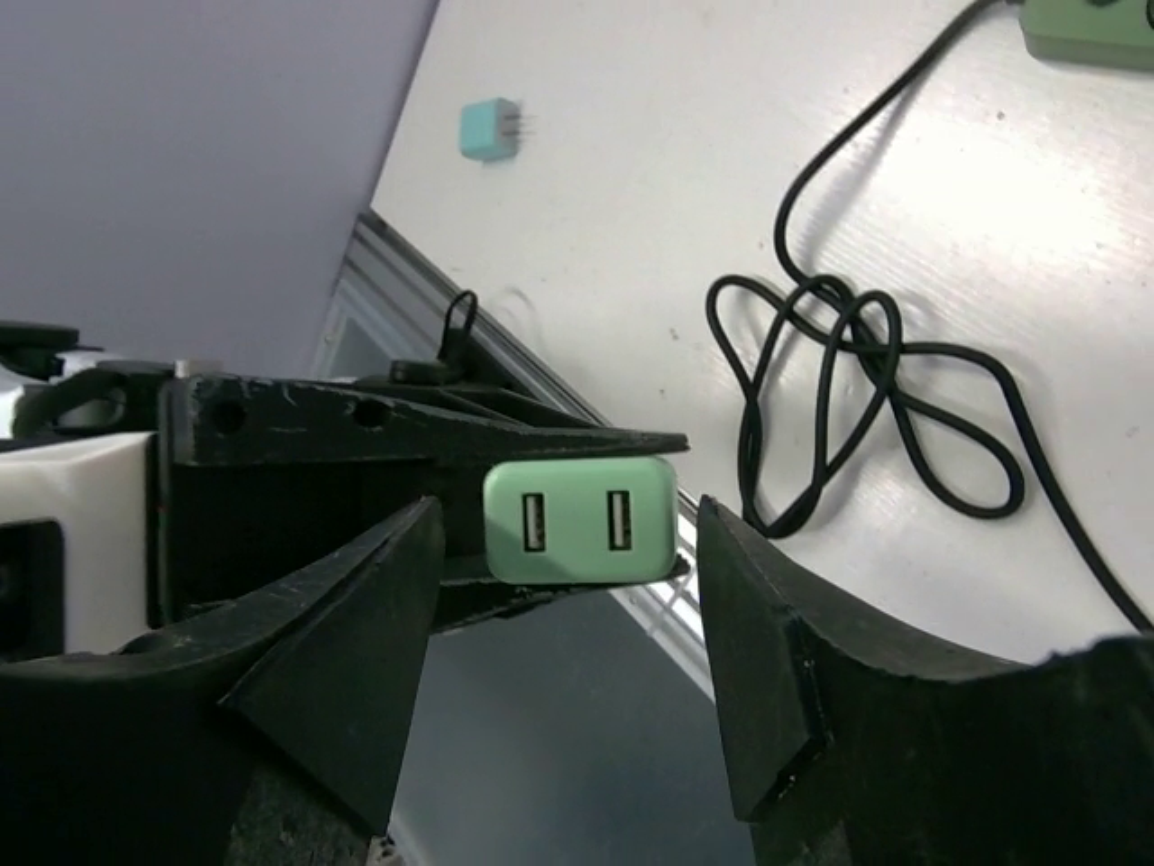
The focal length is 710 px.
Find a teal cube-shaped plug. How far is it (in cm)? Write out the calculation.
Position in the image: (567, 522)
Endpoints: (486, 524), (677, 519)
Span in the image = √((677 - 486)² + (524 - 519)²) = 191 px
True span ≈ 4.1 cm
Distance from the camera = focal length × true span / span in the image = 710 × 4.1 / 191 = 15.2 cm
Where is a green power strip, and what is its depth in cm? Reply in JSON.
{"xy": [1079, 31], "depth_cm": 31.6}
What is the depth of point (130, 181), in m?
0.574
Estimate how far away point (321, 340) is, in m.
0.782
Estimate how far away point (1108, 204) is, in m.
0.335
